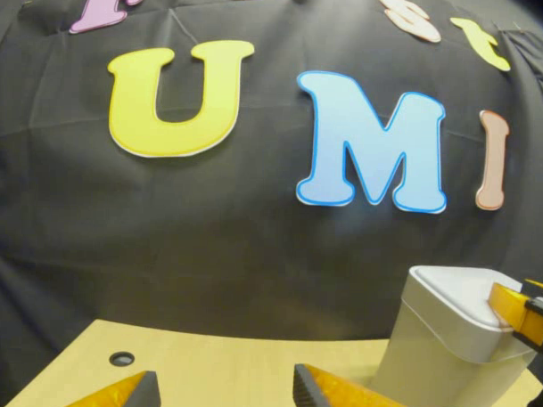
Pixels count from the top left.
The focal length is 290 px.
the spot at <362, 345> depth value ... 668 mm
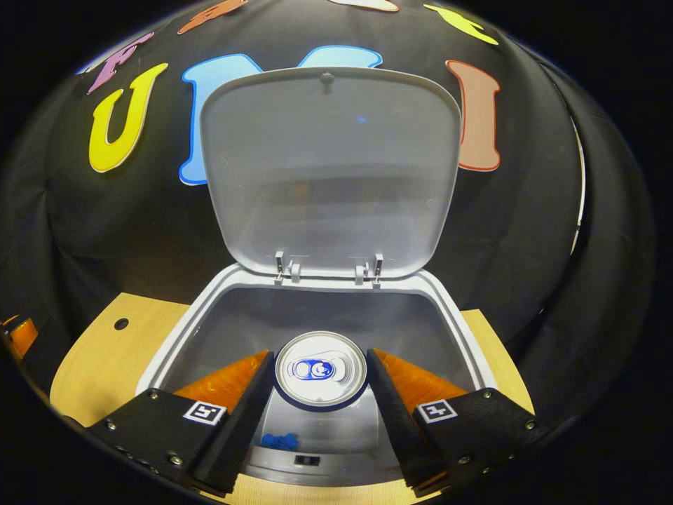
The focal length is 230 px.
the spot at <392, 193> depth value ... 159 mm
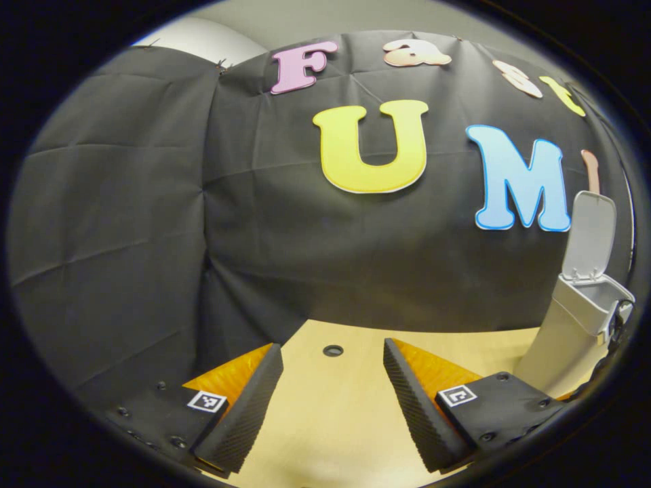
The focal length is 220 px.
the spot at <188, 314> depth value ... 732 mm
